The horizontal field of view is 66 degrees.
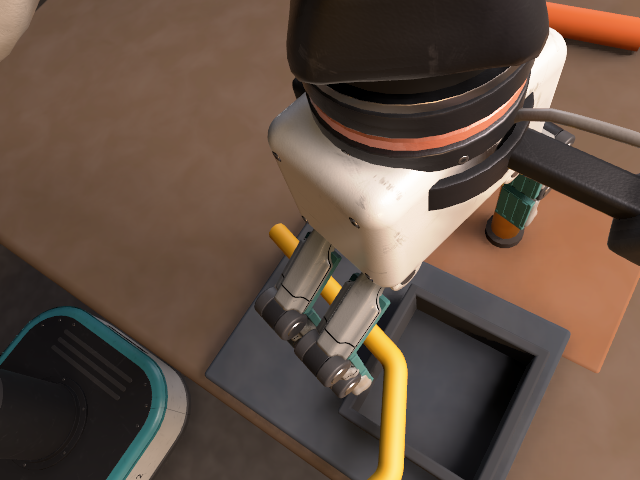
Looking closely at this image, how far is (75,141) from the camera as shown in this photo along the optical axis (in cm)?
58.5

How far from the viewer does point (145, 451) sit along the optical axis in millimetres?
1064

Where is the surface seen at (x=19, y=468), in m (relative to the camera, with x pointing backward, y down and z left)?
(-1.072, 0.493, 0.648)

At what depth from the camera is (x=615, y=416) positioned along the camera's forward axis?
0.361 metres

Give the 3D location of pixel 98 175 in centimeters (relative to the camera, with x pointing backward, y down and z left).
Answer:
(-55.5, -7.2, 24.8)

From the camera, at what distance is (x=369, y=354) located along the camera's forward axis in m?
0.401

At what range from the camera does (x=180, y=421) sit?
1158 mm

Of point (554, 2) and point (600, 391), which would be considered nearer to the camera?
point (600, 391)

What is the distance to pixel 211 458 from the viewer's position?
1.200 metres

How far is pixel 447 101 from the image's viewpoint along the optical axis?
0.367ft

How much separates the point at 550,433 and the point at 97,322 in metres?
1.095

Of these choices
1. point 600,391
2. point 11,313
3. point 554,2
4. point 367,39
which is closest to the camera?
point 367,39

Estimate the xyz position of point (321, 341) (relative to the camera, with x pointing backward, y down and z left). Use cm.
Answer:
(-20.4, 4.2, -0.1)

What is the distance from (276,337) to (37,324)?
3.417 feet

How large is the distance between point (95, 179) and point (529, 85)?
20.28 inches

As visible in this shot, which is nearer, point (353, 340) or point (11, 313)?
point (353, 340)

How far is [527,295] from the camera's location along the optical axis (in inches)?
16.10

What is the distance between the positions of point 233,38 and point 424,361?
17.70 inches

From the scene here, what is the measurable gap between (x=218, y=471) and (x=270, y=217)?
922mm

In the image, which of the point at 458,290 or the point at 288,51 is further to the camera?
the point at 458,290

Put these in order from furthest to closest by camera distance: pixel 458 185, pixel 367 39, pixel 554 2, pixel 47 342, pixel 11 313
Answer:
pixel 11 313, pixel 47 342, pixel 554 2, pixel 458 185, pixel 367 39

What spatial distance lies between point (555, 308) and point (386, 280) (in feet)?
0.940

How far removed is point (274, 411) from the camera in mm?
395
